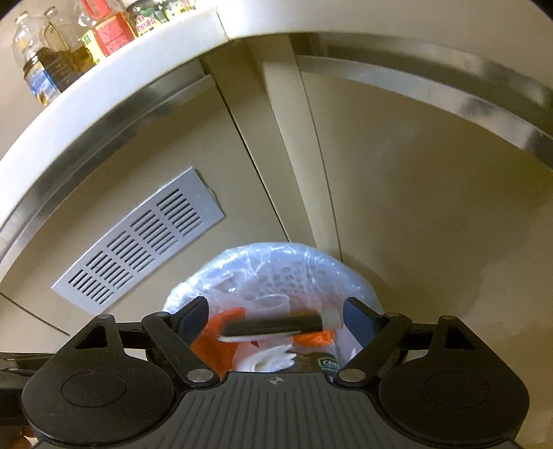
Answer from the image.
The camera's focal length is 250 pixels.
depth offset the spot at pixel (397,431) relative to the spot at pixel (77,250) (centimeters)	-18.2
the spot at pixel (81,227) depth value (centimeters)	20.9
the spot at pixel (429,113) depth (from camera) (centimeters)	9.9
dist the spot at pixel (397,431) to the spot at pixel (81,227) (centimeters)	28.5
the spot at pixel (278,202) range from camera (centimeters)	33.9
